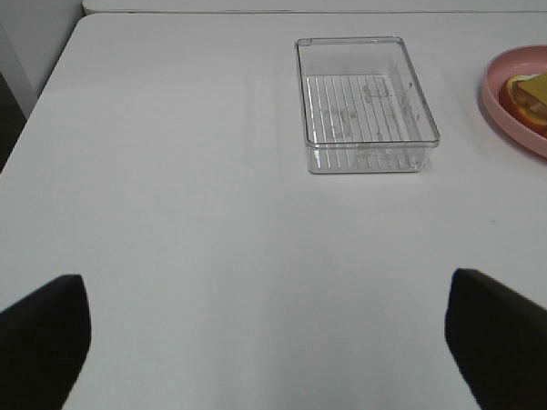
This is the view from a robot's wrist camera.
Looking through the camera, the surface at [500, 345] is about 0.100 metres away.
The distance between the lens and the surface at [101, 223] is 0.438 metres.
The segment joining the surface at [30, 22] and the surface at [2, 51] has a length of 0.059 metres.
